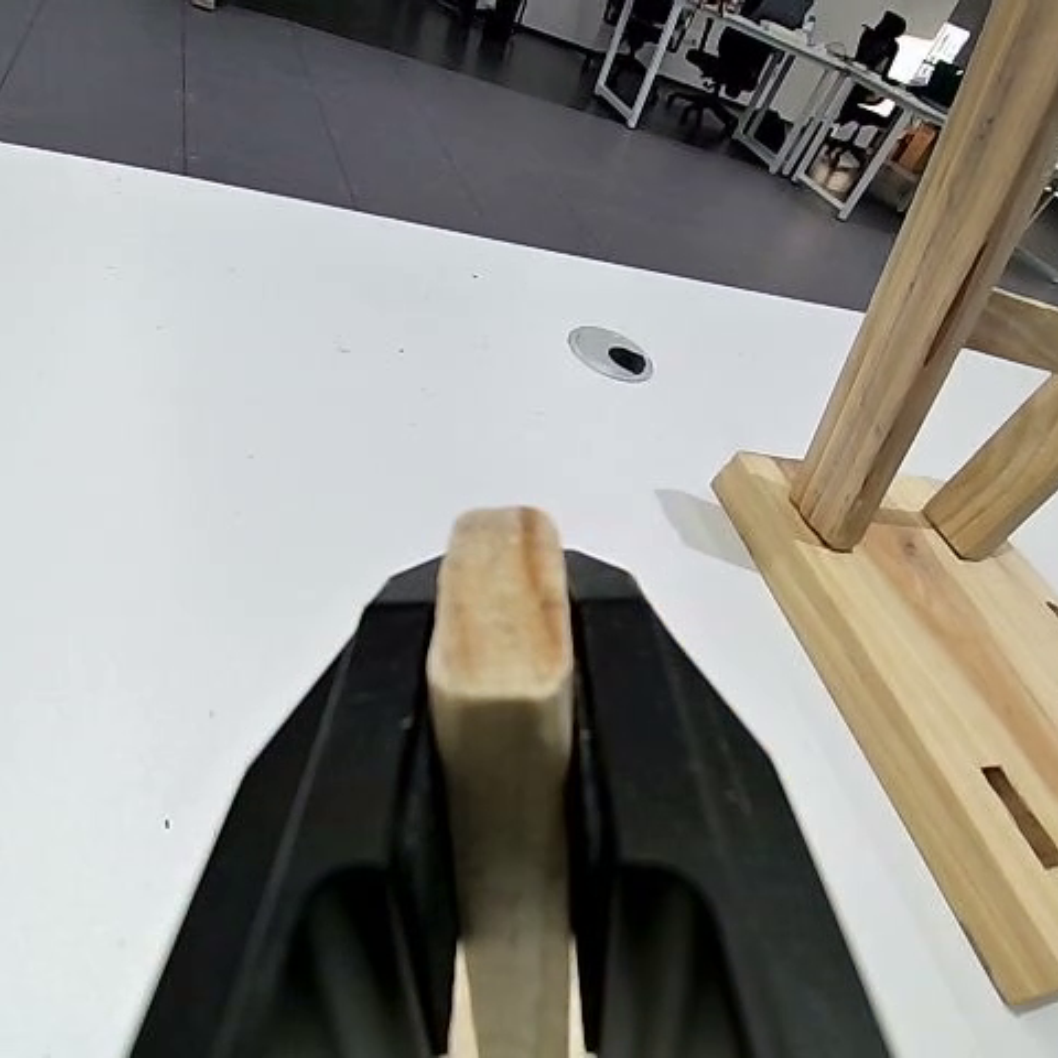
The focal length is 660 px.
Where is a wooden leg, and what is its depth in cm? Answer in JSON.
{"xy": [1039, 56], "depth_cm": 20.1}
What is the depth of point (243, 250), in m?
0.374
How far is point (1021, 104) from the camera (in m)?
0.209
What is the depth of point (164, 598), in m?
0.216
